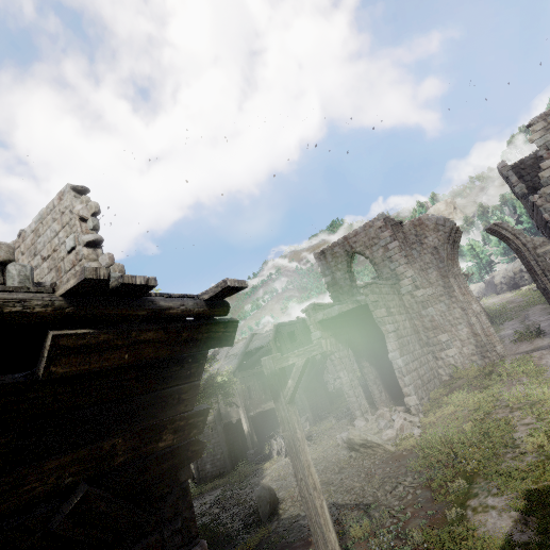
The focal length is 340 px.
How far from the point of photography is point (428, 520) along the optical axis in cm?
863

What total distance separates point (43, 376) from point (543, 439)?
11781 millimetres

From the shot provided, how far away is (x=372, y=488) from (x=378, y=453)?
106 inches

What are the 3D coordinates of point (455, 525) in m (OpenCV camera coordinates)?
(3.90, 5.35, 7.83)

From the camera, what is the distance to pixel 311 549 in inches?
367

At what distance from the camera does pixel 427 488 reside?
32.9ft

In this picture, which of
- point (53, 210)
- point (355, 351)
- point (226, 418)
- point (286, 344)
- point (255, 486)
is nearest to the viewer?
point (53, 210)

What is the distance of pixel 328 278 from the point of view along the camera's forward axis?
2498 cm

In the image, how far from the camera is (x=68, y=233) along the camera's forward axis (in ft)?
27.8

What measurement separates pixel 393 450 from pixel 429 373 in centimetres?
685

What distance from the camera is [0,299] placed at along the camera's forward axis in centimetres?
302

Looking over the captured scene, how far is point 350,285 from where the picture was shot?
24.0m

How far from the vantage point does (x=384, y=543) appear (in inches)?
326

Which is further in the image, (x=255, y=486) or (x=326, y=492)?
(x=255, y=486)

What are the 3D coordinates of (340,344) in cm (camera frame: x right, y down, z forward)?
(378, 390, 1993)

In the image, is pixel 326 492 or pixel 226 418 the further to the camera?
pixel 226 418

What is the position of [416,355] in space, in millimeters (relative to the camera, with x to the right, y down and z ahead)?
(7625, 4295, 18854)

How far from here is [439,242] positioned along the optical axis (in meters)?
20.9

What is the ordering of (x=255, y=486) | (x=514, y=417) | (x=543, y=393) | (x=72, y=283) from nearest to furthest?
(x=72, y=283), (x=514, y=417), (x=543, y=393), (x=255, y=486)

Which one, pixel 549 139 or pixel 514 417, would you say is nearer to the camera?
pixel 514 417

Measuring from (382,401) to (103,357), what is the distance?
19.6m

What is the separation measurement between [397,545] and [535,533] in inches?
109

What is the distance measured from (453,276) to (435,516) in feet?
47.9
